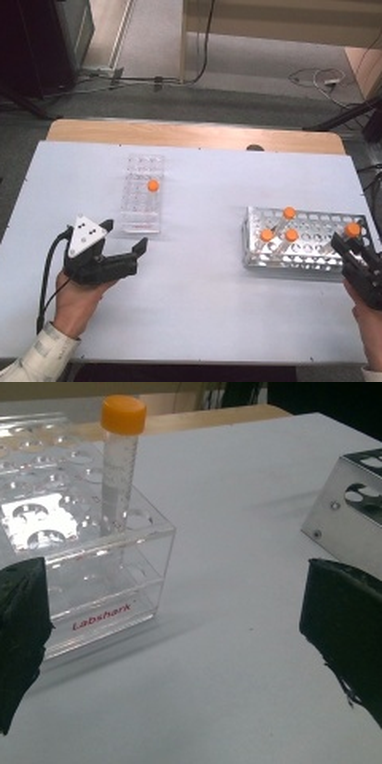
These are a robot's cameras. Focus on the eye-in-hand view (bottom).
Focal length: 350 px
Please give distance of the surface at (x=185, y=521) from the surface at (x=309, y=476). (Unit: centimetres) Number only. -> 19.3
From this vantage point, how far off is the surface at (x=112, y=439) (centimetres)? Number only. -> 15.8
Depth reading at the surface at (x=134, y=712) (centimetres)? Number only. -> 17.5
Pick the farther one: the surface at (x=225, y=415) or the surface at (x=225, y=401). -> surface at (x=225, y=401)
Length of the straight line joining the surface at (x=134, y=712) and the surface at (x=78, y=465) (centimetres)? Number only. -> 14.8
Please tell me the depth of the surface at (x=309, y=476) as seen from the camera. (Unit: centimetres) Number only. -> 42.1
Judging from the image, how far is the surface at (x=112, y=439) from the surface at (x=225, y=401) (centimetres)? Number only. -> 150.7
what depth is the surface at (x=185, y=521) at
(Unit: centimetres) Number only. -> 30.6
